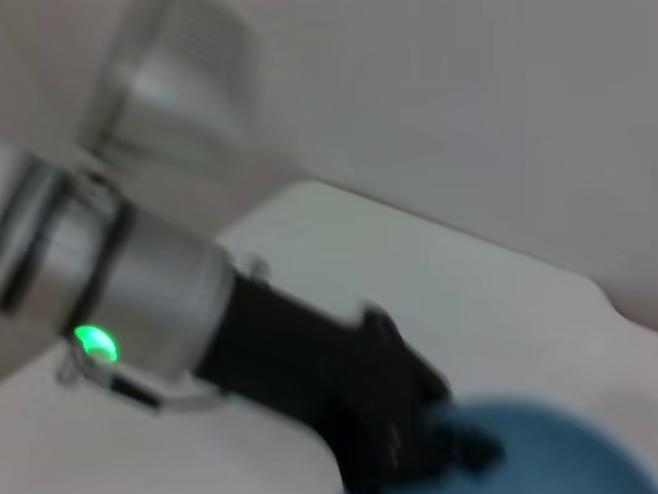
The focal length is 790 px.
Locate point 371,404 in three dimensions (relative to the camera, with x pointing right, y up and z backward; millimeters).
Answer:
(17, -65, -330)

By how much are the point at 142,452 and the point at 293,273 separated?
0.668 feet

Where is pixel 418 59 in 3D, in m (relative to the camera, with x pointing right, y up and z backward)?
(0.064, 0.135, -0.571)

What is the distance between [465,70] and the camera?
542 millimetres

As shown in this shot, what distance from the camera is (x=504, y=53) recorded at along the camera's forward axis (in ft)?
1.655

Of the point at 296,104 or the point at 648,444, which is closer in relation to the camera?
the point at 648,444

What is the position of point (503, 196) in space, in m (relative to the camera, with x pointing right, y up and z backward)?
(0.132, 0.038, -0.601)

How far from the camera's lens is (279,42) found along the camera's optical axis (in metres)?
0.687

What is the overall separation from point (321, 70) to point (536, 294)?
25.7cm

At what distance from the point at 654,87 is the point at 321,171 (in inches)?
15.69

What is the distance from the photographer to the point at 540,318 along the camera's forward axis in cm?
56.6

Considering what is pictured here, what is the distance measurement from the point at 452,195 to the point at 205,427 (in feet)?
0.875

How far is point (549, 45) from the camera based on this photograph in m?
0.474

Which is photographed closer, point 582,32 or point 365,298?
point 582,32

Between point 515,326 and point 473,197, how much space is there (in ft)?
0.380

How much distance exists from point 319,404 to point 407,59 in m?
0.325

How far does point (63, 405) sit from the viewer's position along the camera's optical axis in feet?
2.180

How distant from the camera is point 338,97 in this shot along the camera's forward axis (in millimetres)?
678

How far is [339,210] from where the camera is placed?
2.524ft

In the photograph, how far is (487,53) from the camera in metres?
0.516

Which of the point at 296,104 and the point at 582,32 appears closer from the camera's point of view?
the point at 582,32
